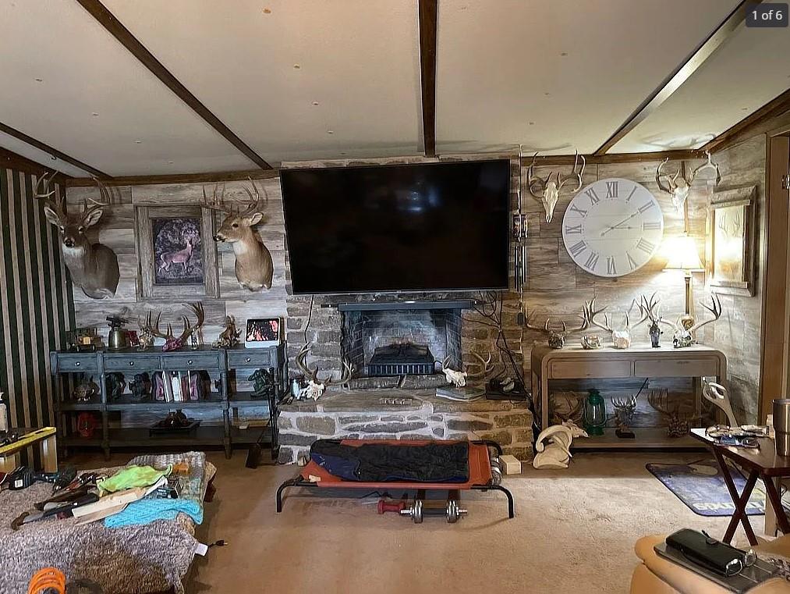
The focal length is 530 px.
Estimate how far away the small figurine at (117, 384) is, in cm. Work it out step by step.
Edge pixels: (115, 372), (115, 400)
Actual span ≈ 23.7 cm
Apparent span = 400 − 372 = 28 px
Depth = focal length × actual span ÷ apparent span = 530 × 23.7 ÷ 28 = 448.6 cm
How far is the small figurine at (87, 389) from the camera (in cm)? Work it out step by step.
Edge pixels: (81, 374), (81, 403)
Actual span ≈ 24.4 cm
Apparent span = 403 − 374 = 29 px
Depth = focal length × actual span ÷ apparent span = 530 × 24.4 ÷ 29 = 445.9 cm
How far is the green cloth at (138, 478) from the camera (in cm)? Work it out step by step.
Edge pixels: (96, 483), (171, 470)
Actual span ≈ 39.7 cm
Apparent span = √((171 − 96)² + (483 − 470)²) = 76 px
Depth = focal length × actual span ÷ apparent span = 530 × 39.7 ÷ 76 = 276.9 cm
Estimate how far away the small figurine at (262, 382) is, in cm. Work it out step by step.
Edge pixels: (260, 368), (260, 396)
Actual span ≈ 24.0 cm
Apparent span = 396 − 368 = 28 px
Depth = focal length × actual span ÷ apparent span = 530 × 24.0 ÷ 28 = 454.3 cm
